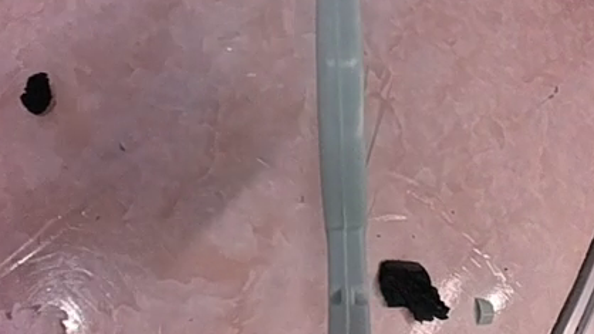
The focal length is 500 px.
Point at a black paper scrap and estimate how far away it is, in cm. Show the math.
Pixel: (411, 290)
Endpoints: (387, 306), (430, 280)
Size in the image = √((430 − 387)² + (306 − 280)²) = 50 px
Actual size ≈ 3.1 cm
Depth = focal length × actual size ÷ size in the image = 500 × 3.1 ÷ 50 = 31.0 cm
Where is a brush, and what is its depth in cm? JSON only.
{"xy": [341, 117], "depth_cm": 10.1}
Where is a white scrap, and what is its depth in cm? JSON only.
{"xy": [24, 330], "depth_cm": 21.4}
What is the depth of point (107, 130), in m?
0.28
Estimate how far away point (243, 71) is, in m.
0.33
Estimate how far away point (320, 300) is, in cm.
28.0
